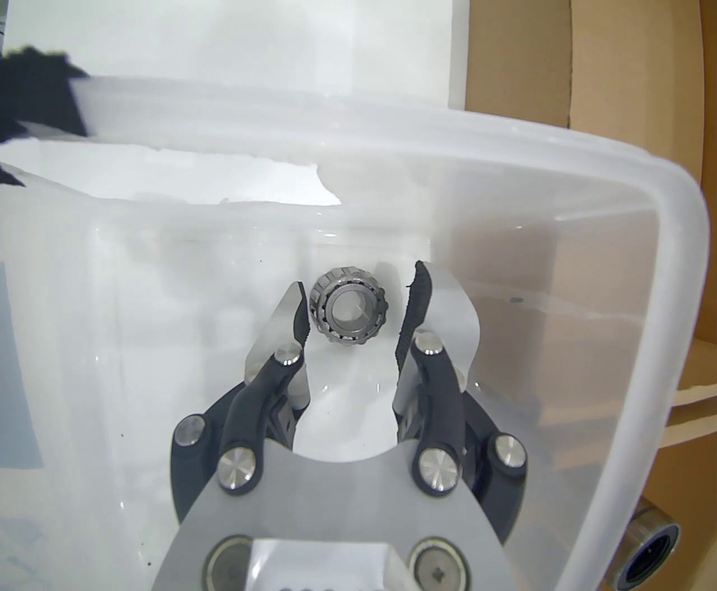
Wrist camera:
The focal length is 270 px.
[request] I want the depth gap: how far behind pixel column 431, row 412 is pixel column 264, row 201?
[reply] 6.1cm
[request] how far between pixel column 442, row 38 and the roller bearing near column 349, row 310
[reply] 14.7cm
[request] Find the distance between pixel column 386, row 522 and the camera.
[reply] 5.1cm
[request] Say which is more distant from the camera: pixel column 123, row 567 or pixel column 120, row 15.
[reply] pixel column 123, row 567
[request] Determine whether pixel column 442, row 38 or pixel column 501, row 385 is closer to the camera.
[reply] pixel column 501, row 385
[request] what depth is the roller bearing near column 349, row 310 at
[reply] 13.5cm
